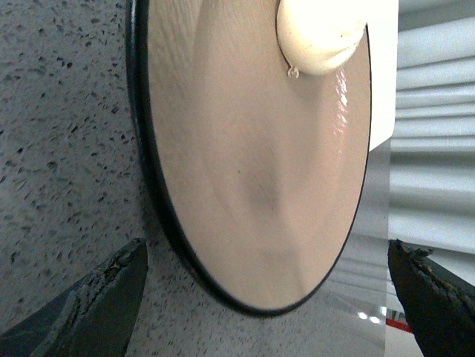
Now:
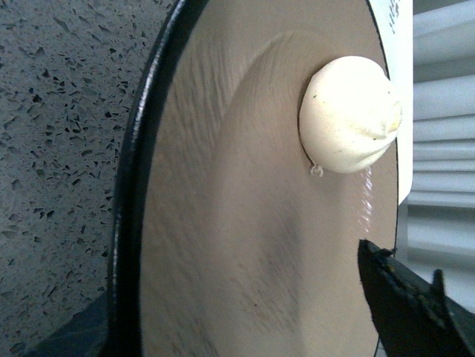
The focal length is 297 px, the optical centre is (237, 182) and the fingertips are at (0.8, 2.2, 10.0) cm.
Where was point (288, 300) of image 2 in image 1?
[268, 181]
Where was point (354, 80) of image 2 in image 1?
out of view
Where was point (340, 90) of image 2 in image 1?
out of view
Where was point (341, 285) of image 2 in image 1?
[317, 180]
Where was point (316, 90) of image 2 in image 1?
out of view
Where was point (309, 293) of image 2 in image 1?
[287, 182]
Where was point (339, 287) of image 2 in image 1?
[315, 181]
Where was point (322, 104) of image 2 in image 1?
[295, 2]
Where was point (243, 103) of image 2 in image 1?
out of view
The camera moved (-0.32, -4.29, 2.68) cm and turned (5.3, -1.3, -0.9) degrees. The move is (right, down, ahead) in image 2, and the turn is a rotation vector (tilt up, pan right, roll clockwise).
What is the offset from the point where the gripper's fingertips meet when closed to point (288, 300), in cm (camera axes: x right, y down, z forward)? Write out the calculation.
Match in image 1: (268, 181)
Lens distortion: small
With the camera's turn undone = (268, 181) rotated by (-5.3, 1.3, 0.9) degrees = (275, 209)
Shift in y = 209 - 300 = -91 px
Pixels from centre = 209 - 182 = 27 px
Depth = (focal length · move down - pixels from centre · move ahead) / shift = (297 · (-4.29) - 27 · 2.68) / (-91) = (-1274.13 - 72.36) / (-91) = -1346.49 / (-91) = 14.8 cm
Right of the camera = (x - centre x) · depth / focal length = (288 - 237) · 14.8 / 297 = 2.5 cm
Down from the camera = (y - centre y) · depth / focal length = (300 - 182) · 14.8 / 297 = 5.9 cm
Offset = (right, down, depth) - fingertips = (2.5, 5.9, 14.8) - (0.8, 2.2, 10.0) = (1.7, 3.7, 4.8) cm
Between the fingers? no
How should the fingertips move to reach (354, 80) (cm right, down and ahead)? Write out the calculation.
Match in image 1: out of view, so can't triangulate
Estimated depth ≈ 12.9 cm
Right of the camera = (x - centre x) · depth / focal length = (354 - 237) · 12.9 / 297 = 5.1 cm
Down from the camera = (y - centre y) · depth / focal length = (80 - 182) · 12.9 / 297 = -4.4 cm
Offset = (right, down, depth) - fingertips = (5.1, -4.4, 12.9) - (0.8, 2.2, 10.0) = (4.3, -6.6, 2.9) cm
Between the fingers? no
